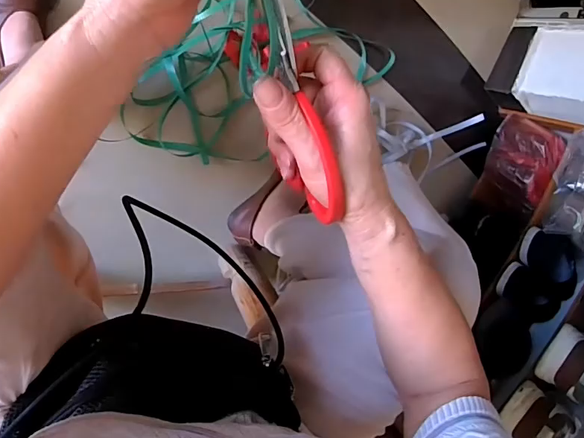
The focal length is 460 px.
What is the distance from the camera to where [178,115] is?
0.682m

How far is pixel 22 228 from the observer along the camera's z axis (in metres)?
0.209

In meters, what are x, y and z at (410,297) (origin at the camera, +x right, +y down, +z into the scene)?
(0.086, 0.057, 0.320)

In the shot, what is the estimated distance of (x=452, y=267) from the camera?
421 mm

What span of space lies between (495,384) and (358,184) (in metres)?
0.839

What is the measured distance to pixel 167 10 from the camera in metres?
0.204

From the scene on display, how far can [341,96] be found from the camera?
276 millimetres

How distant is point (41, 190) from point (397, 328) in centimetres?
26.2

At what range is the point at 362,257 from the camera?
0.320m

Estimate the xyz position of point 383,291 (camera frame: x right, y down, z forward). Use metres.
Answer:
(0.068, 0.053, 0.327)

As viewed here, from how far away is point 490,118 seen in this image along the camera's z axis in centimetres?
96.6

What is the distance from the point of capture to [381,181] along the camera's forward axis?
0.286 m

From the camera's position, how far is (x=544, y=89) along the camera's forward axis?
0.811 metres

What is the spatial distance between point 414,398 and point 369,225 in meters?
0.169

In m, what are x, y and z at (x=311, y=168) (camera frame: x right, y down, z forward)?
(0.011, -0.029, 0.266)

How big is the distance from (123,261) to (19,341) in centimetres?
48.7
